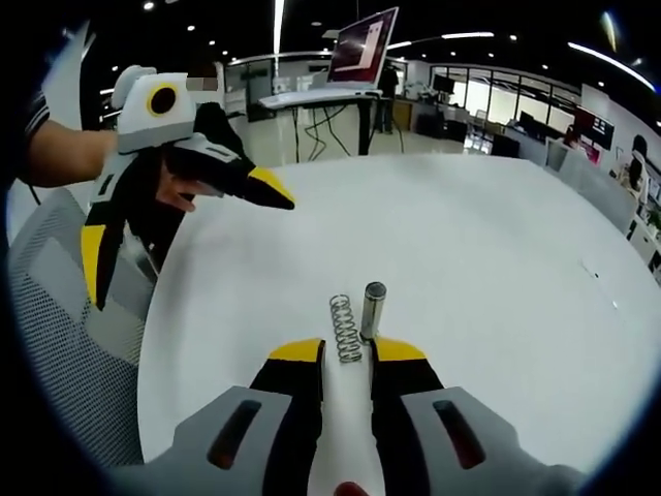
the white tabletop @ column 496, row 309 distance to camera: 15.5 cm
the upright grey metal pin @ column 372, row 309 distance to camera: 11.6 cm
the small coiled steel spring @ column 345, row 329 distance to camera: 15.0 cm
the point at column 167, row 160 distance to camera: 14.3 cm
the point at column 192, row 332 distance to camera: 14.4 cm
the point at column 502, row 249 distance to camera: 21.8 cm
